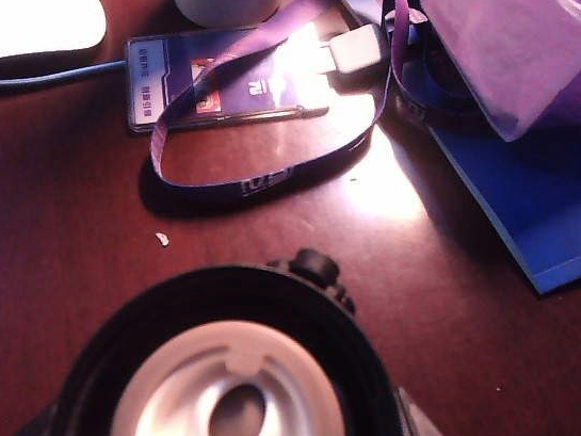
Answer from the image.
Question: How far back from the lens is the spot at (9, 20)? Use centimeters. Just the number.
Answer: 26.4

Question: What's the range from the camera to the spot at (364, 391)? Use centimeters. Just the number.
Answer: 9.0

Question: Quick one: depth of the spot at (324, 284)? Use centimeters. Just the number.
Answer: 10.4

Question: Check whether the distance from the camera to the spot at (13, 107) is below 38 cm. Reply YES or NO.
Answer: YES.

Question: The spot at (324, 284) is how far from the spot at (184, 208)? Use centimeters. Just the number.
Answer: 13.7

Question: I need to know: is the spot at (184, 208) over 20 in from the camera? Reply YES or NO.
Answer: NO.

